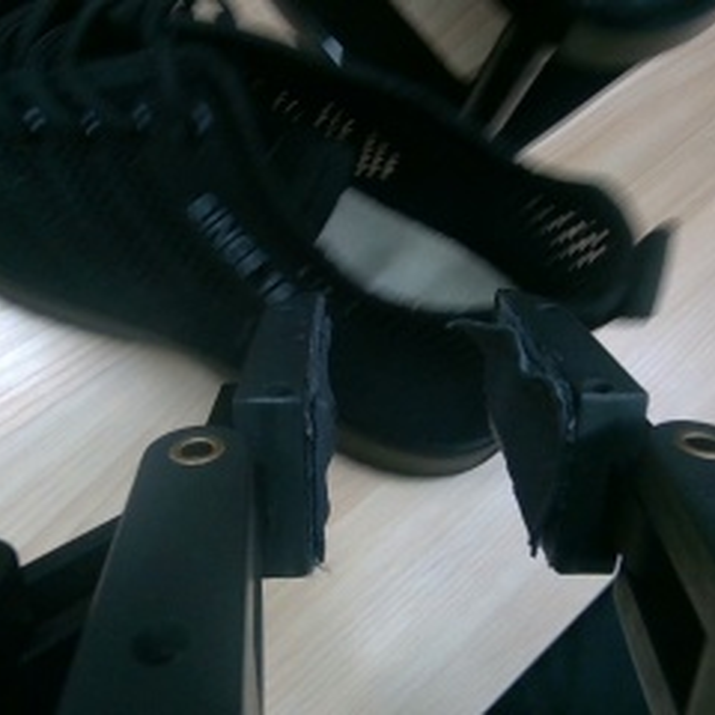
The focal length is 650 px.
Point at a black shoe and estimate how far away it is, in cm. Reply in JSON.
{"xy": [114, 153], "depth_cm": 19.4}
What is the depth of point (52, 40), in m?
0.198
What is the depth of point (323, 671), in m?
0.219
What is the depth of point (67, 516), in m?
0.215
